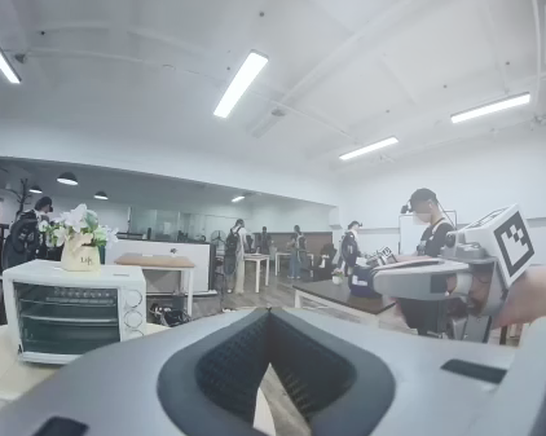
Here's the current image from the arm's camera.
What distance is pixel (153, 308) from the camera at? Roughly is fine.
2.2 meters
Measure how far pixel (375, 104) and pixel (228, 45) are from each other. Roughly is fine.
2.6 meters
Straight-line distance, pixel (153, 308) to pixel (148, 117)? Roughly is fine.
3.2 meters
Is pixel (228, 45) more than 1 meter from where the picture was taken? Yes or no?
Yes
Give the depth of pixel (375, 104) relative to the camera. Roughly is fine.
3.0 meters
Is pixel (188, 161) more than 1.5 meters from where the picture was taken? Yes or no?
Yes
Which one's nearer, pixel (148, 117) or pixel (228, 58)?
Pixel (228, 58)
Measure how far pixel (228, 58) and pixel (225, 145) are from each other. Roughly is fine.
1.7 meters
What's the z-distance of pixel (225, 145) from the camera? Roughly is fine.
3.8 meters
